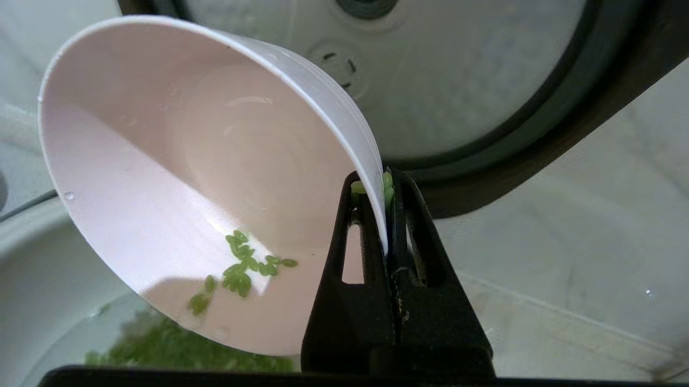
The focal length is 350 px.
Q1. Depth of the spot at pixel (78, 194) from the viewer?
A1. 158 mm

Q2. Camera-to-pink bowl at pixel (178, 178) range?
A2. 189 mm

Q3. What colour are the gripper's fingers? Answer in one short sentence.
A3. The gripper's fingers are black.

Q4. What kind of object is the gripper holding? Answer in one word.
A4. Bowl

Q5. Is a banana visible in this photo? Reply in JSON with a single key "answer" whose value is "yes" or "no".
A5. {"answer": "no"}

